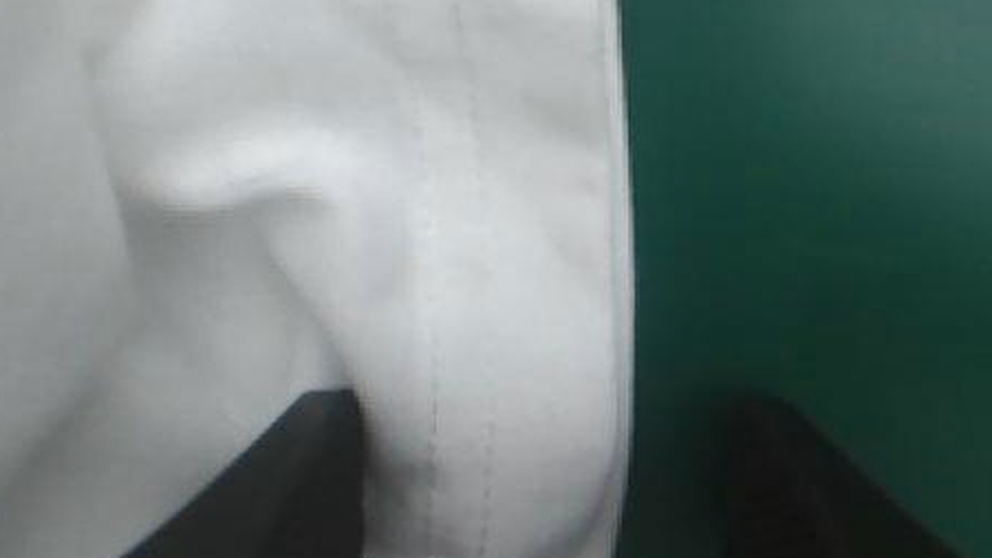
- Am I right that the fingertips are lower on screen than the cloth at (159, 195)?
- yes
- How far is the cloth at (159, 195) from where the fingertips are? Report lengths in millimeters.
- 51 millimeters
